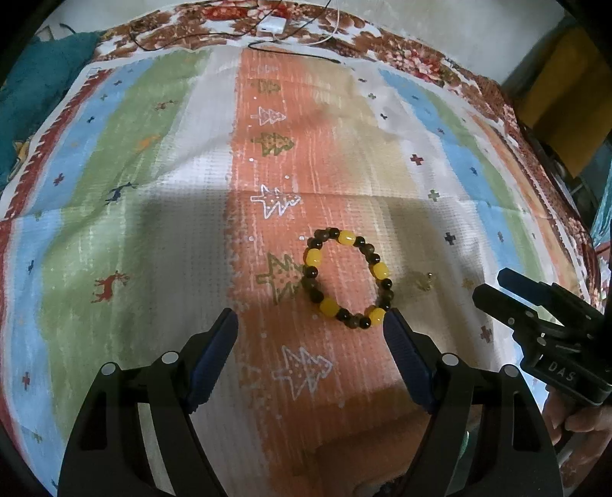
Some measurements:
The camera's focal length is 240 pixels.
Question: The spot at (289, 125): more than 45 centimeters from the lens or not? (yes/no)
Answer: No

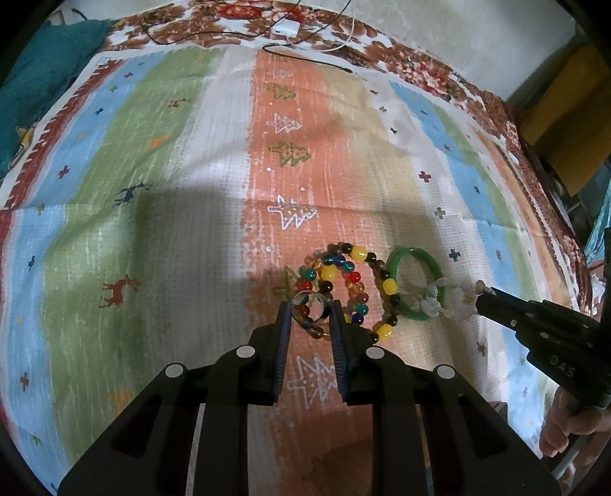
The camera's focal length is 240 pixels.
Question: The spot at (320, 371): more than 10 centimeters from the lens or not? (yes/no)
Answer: Yes

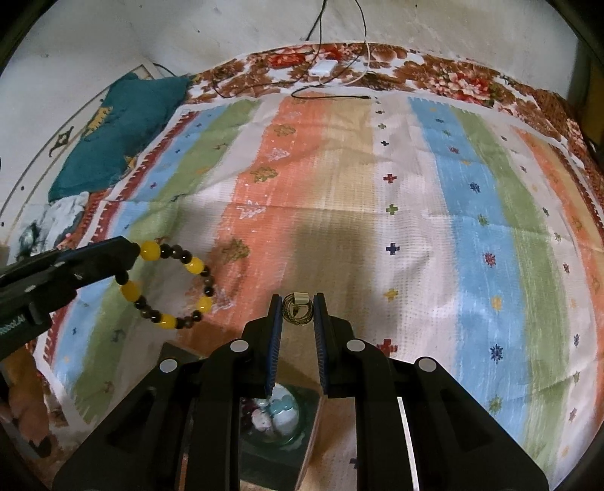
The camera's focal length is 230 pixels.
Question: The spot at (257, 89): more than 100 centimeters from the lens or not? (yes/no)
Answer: No

